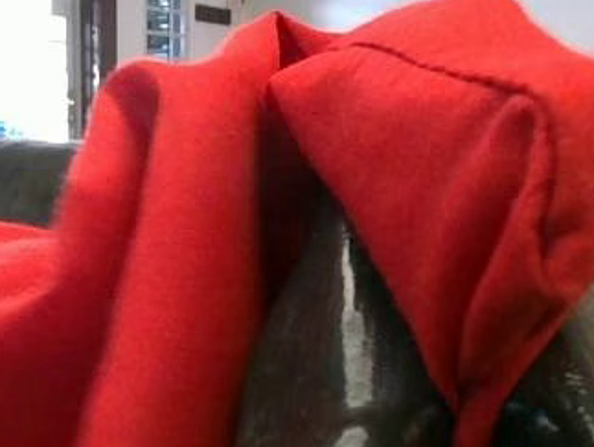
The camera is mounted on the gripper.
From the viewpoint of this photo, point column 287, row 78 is 0.079 m away.
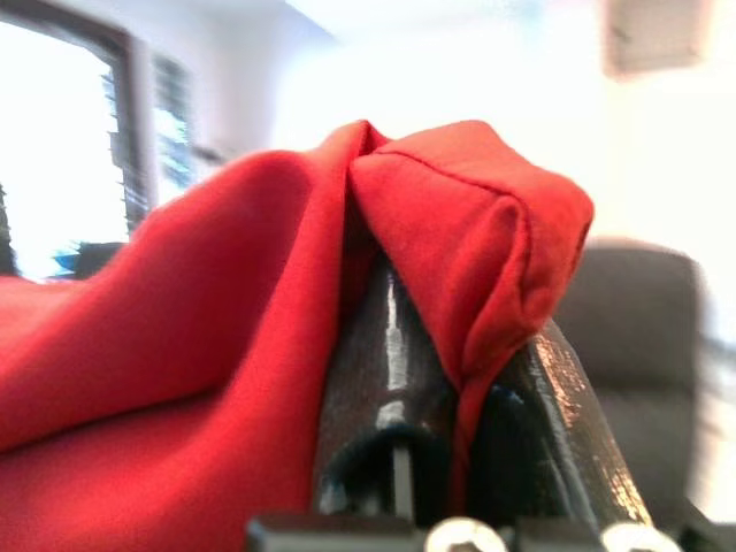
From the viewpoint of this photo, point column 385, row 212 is 0.067 m away.
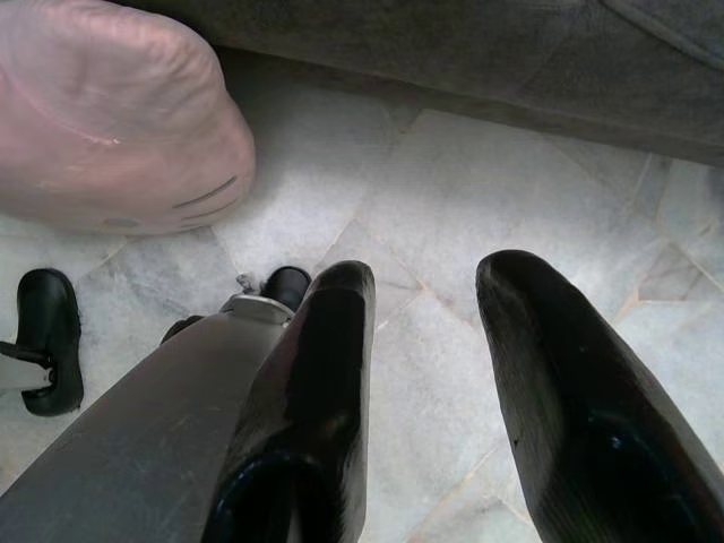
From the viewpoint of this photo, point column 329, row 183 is 0.629 m away.
